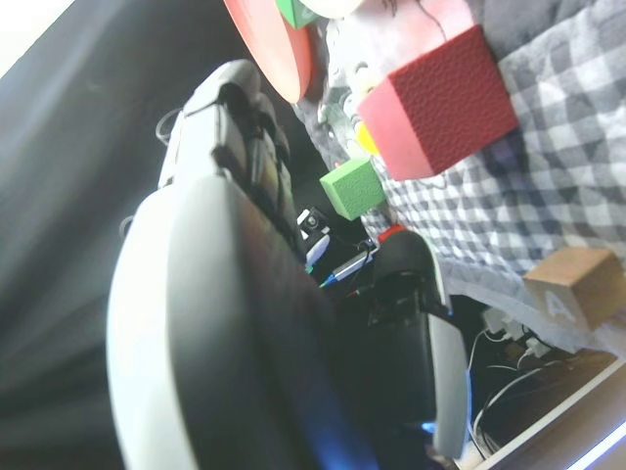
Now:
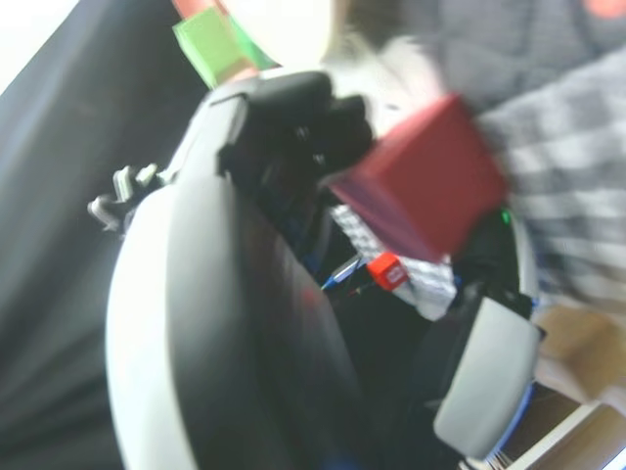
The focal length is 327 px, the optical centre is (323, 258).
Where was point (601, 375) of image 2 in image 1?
[606, 303]
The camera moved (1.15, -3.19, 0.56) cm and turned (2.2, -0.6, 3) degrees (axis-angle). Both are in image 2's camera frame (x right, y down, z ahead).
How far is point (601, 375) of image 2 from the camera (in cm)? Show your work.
In image 1: (606, 303)
Lens distortion: too large to triangulate
Estimated depth ≈ 13.9 cm
